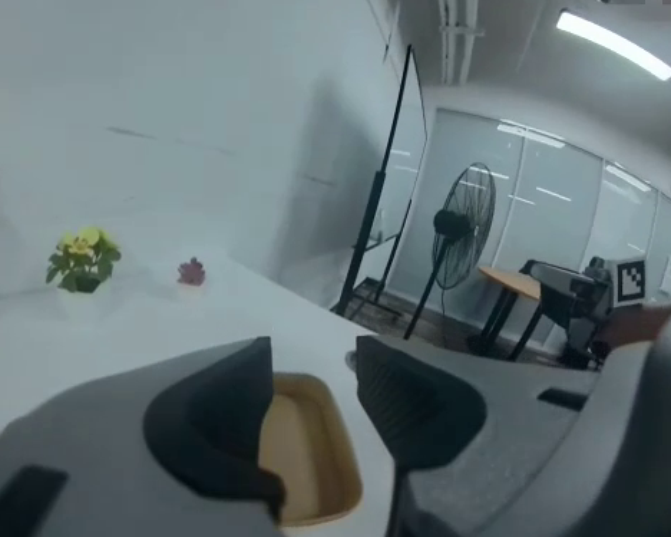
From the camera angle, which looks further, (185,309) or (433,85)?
(433,85)

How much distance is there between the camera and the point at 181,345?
29.3 cm

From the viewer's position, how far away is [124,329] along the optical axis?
10.22 inches

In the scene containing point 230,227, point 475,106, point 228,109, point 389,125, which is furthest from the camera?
point 475,106

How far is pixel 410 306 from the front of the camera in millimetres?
2597

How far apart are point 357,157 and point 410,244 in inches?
64.19

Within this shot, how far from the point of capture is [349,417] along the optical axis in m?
0.283

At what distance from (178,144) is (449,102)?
9.712 feet

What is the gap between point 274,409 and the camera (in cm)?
26.3

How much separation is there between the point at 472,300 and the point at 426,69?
9.652 ft

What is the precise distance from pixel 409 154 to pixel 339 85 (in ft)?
1.907

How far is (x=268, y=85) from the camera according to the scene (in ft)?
1.568

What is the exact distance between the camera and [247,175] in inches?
22.47

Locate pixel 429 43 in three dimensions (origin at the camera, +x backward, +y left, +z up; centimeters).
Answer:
(-181.1, -132.7, 282.2)

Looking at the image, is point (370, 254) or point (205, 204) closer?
point (205, 204)

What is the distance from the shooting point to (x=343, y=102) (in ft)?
2.830

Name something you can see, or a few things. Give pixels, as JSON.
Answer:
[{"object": "tan container", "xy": [310, 454]}]

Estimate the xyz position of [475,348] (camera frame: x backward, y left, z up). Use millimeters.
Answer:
(-1986, -1390, -826)
